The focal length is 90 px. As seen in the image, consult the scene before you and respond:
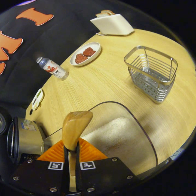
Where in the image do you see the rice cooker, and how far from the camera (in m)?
[23, 141], 0.175 m

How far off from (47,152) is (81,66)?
429mm

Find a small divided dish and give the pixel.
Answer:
[37, 98]

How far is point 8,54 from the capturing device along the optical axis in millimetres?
280

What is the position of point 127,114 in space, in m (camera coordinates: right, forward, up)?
(0.075, 0.206, -0.043)

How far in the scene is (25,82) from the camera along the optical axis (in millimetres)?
520

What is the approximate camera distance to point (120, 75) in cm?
26.5

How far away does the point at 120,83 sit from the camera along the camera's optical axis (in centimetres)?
25.4

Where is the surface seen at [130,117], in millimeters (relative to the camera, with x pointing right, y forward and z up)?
(82, 198, -50)

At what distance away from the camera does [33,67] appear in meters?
0.484

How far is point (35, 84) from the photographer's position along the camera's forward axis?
59.2 centimetres

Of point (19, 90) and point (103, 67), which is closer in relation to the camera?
point (103, 67)

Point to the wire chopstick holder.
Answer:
(152, 71)

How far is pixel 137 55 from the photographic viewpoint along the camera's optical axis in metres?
0.259

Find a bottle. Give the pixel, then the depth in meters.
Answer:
(53, 68), 0.350 meters

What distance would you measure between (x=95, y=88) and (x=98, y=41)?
405mm

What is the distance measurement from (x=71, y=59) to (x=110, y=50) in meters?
0.238

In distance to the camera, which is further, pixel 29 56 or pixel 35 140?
pixel 29 56

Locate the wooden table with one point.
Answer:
(113, 79)

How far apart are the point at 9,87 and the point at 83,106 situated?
70.8 centimetres

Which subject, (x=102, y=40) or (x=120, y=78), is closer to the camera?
(x=120, y=78)

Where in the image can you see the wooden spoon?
(76, 127)

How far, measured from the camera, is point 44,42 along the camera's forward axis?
40.3 cm
